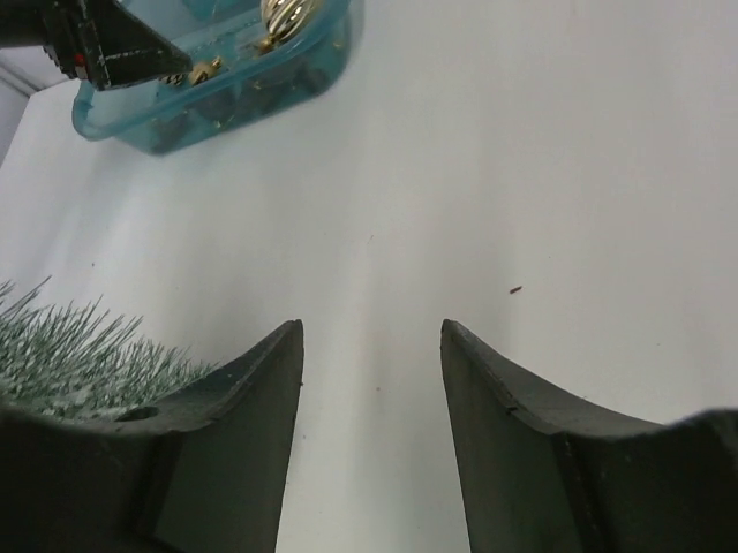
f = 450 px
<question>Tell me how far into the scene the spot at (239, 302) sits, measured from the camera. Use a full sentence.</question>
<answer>The spot at (239, 302) appears at a camera distance of 43.9 cm.</answer>
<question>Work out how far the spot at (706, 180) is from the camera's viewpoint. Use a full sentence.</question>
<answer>Looking through the camera, the spot at (706, 180) is about 31.9 cm away.</answer>
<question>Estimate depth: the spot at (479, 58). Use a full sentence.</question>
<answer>Seen from the camera, the spot at (479, 58) lies at a depth of 43.6 cm.</answer>
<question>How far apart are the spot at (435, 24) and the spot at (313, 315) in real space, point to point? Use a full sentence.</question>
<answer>As the crow flies, the spot at (435, 24) to the spot at (313, 315) is 33.4 cm.</answer>
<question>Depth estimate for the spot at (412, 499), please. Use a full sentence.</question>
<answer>Along the camera's viewing axis, the spot at (412, 499) is 31.8 cm out.</answer>
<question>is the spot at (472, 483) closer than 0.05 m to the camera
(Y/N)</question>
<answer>N</answer>
